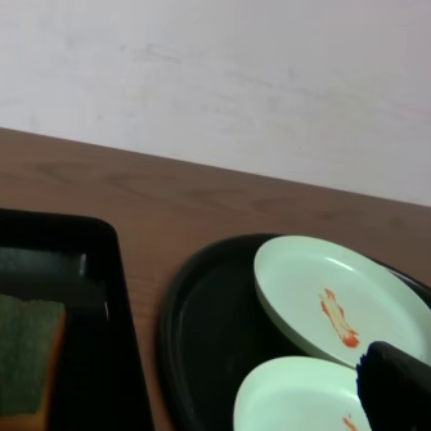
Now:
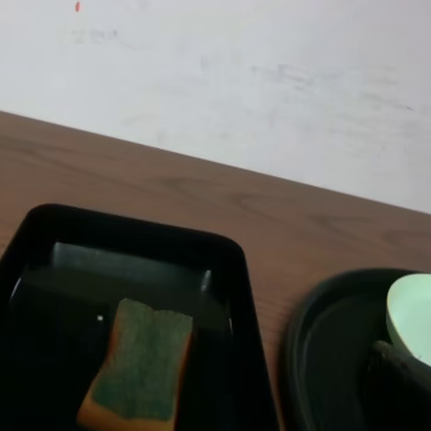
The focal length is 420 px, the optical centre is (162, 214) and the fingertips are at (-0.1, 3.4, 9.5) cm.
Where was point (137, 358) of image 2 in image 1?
[2, 353]
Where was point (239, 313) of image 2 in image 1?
[114, 293]
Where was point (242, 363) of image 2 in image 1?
[118, 341]
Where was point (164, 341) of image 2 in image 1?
[32, 332]
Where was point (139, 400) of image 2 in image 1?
[5, 396]
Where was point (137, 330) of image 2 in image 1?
[2, 324]
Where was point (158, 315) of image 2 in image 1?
[27, 306]
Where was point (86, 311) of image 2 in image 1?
out of view
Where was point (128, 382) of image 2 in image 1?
out of view
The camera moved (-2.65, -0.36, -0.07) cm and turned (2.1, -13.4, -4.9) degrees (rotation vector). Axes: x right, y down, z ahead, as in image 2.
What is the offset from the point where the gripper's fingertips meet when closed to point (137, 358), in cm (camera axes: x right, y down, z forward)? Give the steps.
Match in image 1: (2, 353)
Lens distortion: small
Without the rotation = (2, 353) rotated by (-2.1, 13.4, 4.9) degrees = (95, 352)
Parallax in x = 95 - 137 = -42 px
Pixels from centre = 95 - 162 = -67 px
Depth = (focal length · move right - pixels from centre · move ahead) / parallax = (420 · (-2.65) - (-67) · (-0.07)) / (-42) = (-1113 - 4.69) / (-42) = -1117.69 / (-42) = 26.6 cm
Right of the camera = (x - centre x) · depth / focal length = (137 - 162) · 26.6 / 420 = -1.6 cm
Down from the camera = (y - centre y) · depth / focal length = (358 - 214) · 26.6 / 420 = 9.1 cm
From the fingertips = (right, down, depth) - fingertips = (-1.6, 9.1, 26.6) - (-0.1, 3.4, 9.5) = (-1.5, 5.7, 17.1) cm
Between the fingers? no
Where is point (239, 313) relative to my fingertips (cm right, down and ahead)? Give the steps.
Match in image 1: (114, 293)
Lens distortion: small
Without the rotation = (114, 293) rotated by (-2.1, 13.4, 4.9) degrees = (205, 309)
Parallax in x = 205 - 239 = -34 px
Pixels from centre = 205 - 162 = 43 px
Depth = (focal length · move right - pixels from centre · move ahead) / parallax = (420 · (-2.65) - 43 · (-0.07)) / (-34) = (-1113 - (-3.01)) / (-34) = -1109.99 / (-34) = 32.6 cm
Right of the camera = (x - centre x) · depth / focal length = (239 - 162) · 32.6 / 420 = 6.0 cm
Down from the camera = (y - centre y) · depth / focal length = (313 - 214) · 32.6 / 420 = 7.7 cm
From the fingertips = (right, down, depth) - fingertips = (6.0, 7.7, 32.6) - (-0.1, 3.4, 9.5) = (6.1, 4.3, 23.1) cm
Between the fingers? no
